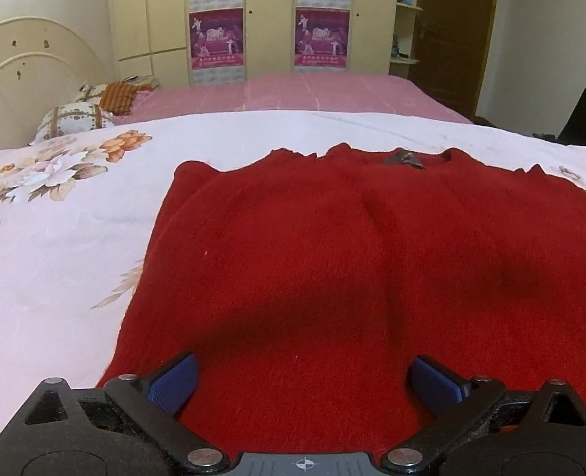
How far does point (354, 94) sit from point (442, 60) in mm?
2009

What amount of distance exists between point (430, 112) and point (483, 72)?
7.526ft

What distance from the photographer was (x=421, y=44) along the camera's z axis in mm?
2591

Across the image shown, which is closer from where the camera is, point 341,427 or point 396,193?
point 341,427

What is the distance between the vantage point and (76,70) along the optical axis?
148.0 cm

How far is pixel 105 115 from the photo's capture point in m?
1.21

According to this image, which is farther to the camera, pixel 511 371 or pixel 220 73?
pixel 220 73

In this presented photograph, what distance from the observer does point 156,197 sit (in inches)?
10.76

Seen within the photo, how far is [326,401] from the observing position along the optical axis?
0.12 metres

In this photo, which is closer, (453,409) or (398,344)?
(453,409)

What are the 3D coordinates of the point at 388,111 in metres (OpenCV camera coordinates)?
(0.358, -0.492, 1.216)

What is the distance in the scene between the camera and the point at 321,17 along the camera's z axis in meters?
2.08

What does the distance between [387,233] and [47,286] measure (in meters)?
0.22

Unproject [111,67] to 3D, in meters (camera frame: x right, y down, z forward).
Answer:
(-1.289, -1.257, 1.979)

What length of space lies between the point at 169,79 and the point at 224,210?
8.154ft

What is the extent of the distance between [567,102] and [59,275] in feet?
10.16

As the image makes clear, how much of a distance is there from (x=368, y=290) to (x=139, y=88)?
2.16 meters

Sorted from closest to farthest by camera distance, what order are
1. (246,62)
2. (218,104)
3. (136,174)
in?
(136,174) → (218,104) → (246,62)

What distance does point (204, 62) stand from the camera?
2.19m

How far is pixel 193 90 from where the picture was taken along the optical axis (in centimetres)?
179.3

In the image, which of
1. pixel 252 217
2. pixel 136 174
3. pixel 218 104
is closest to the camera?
pixel 252 217

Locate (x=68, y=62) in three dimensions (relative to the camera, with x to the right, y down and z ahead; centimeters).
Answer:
(-121.1, -99.2, 137.2)

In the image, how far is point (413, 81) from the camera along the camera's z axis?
2801 mm
